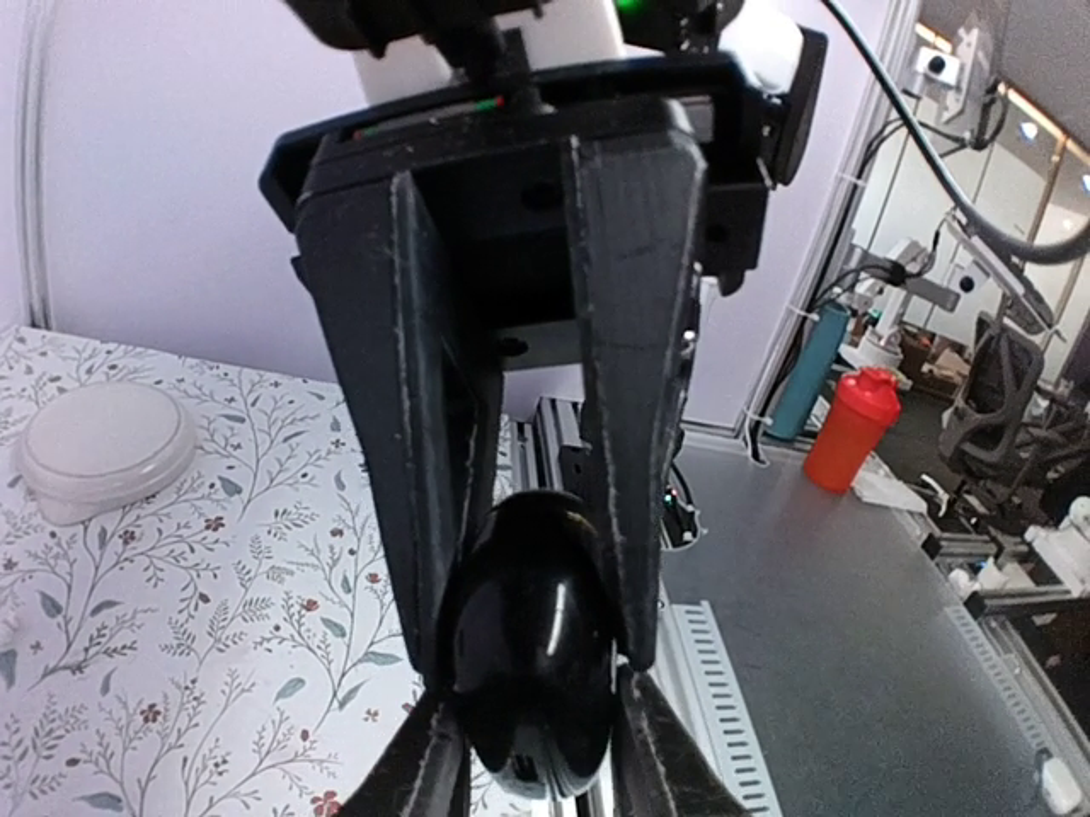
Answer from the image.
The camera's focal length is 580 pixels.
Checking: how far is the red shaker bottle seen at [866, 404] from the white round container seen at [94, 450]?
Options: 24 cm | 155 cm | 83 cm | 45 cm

83 cm

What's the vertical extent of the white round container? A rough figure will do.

3 cm

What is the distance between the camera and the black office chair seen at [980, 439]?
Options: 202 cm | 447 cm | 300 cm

202 cm

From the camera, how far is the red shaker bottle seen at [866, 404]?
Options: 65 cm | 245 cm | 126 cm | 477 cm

65 cm

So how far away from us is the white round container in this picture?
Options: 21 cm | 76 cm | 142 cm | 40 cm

40 cm

